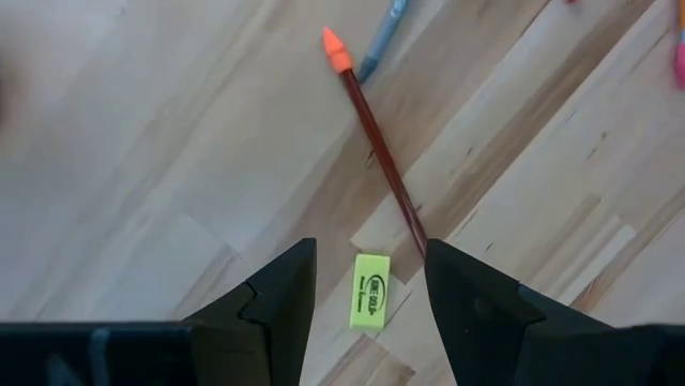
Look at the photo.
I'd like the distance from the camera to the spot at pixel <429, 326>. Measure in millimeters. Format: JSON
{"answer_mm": 215}
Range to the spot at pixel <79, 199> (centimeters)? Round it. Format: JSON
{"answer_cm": 20}
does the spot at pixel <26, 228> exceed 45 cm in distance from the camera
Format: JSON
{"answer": false}
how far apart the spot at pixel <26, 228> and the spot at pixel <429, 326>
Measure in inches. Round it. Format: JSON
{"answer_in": 10}
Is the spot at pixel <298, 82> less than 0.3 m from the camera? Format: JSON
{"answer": true}
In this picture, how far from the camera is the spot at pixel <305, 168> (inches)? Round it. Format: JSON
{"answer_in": 8}
